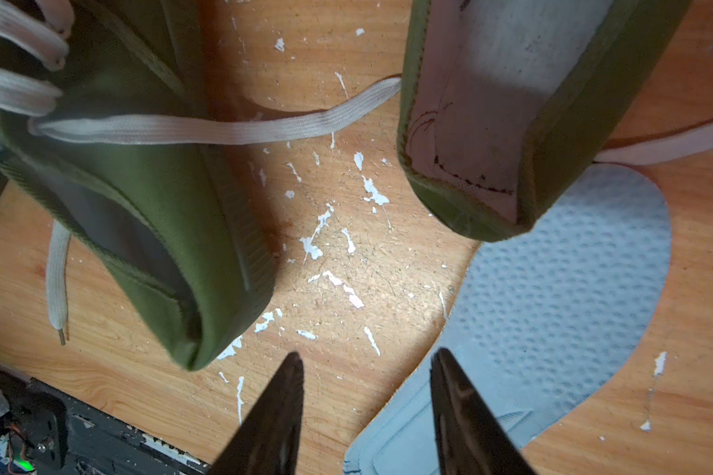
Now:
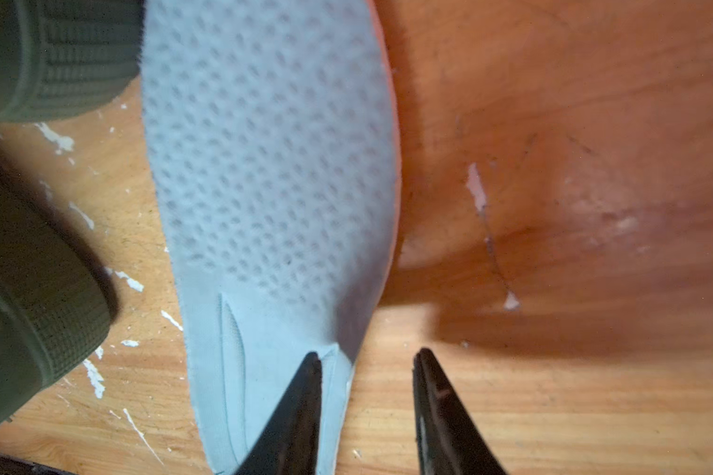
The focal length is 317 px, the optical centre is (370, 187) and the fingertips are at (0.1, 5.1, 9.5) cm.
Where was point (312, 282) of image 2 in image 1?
[535, 368]
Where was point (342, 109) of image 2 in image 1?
[619, 299]
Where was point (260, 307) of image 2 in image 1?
[481, 365]
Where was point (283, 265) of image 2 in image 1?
[517, 350]
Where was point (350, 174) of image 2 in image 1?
[603, 329]
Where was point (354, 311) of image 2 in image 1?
[553, 396]
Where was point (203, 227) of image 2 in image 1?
[478, 306]
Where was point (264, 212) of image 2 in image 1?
[525, 317]
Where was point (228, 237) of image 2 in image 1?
[490, 318]
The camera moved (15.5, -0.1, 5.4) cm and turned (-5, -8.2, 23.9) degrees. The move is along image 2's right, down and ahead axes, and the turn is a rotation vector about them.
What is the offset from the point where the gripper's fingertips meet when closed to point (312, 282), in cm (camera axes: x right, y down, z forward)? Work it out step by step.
Same point in image 1: (535, 368)
Lens distortion: small
Corrected for the turn = (535, 368) rotated by (5, 8.2, -23.9) degrees = (649, 255)
Parallax in x = 649 - 312 = 337 px
Pixels from centre = 649 - 370 = 279 px
Depth = (focal length · move right - pixels from centre · move ahead) / parallax = (317 · 15.5 - 279 · 5.4) / 337 = (4913.5 - 1506.6) / 337 = 3406.9 / 337 = 10.1 cm
Right of the camera ≈ -1.8 cm
Down from the camera ≈ 2.8 cm
From the fingertips = (right, down, depth) - fingertips = (-1.8, 2.8, 10.1) - (0.1, 5.1, 9.5) = (-1.9, -2.3, 0.6) cm
Would closing now pinch that exact spot? no
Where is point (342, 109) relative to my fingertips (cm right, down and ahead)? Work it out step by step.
Same point in image 1: (619, 299)
Lens distortion: small
Corrected for the turn = (619, 299) rotated by (5, 8.2, -23.9) degrees = (720, 150)
Parallax in x = 720 - 342 = 378 px
Pixels from centre = 720 - 370 = 350 px
Depth = (focal length · move right - pixels from centre · move ahead) / parallax = (317 · 15.5 - 350 · 5.4) / 378 = (4913.5 - 1890) / 378 = 3023.5 / 378 = 8.0 cm
Right of the camera ≈ -0.7 cm
Down from the camera ≈ -1.8 cm
From the fingertips = (right, down, depth) - fingertips = (-0.7, -1.8, 8.0) - (0.1, 5.1, 9.5) = (-0.8, -6.9, -1.5) cm
Would closing now pinch that exact spot? no
